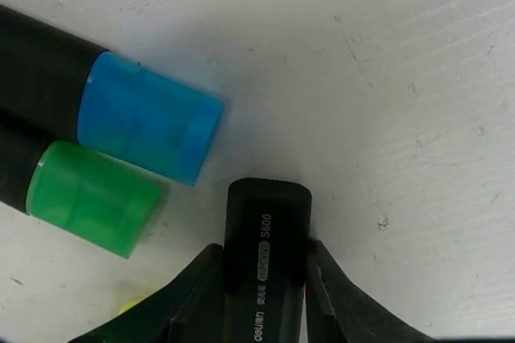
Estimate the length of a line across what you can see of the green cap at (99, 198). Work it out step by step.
Actual size: about 3.3 cm
Opposite edges: (35, 170), (147, 220)
Apparent size = sqrt((147 - 35)^2 + (220 - 170)^2) = 123 px
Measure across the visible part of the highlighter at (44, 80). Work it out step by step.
Actual size: about 2.5 cm
Opposite edges: (27, 122), (64, 33)
Apparent size = sqrt((64 - 27)^2 + (122 - 33)^2) = 96 px
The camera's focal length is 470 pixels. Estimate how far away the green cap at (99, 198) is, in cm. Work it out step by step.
Depth = focal length * actual size / apparent size = 470 * 3.3 / 123 = 12.6 cm
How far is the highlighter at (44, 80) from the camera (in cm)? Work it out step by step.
Depth = focal length * actual size / apparent size = 470 * 2.5 / 96 = 12.2 cm
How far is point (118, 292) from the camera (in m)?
0.168
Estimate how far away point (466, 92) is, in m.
0.119
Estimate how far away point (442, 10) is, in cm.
11.0
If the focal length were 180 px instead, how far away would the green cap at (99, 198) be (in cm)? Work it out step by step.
Depth = focal length * actual size / apparent size = 180 * 3.3 / 123 = 4.8 cm
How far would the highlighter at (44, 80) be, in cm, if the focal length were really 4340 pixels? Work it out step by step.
Depth = focal length * actual size / apparent size = 4340 * 2.5 / 96 = 113.0 cm
